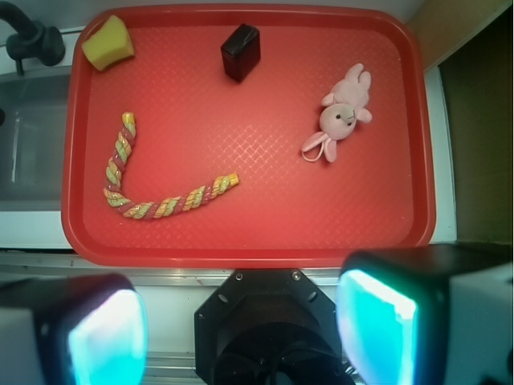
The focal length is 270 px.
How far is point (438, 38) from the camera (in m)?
0.266
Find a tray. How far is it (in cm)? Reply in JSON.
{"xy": [249, 255], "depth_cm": 27.5}
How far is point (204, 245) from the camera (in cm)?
28.3
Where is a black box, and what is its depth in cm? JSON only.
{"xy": [241, 51], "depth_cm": 25.4}
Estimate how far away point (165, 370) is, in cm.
27.2
